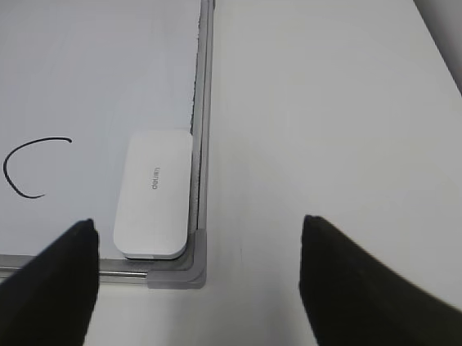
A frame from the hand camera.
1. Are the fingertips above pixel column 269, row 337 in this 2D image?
yes
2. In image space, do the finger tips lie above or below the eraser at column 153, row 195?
below
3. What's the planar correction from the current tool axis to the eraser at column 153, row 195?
0.038m to the left; 0.110m down
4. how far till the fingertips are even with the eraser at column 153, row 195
0.229m
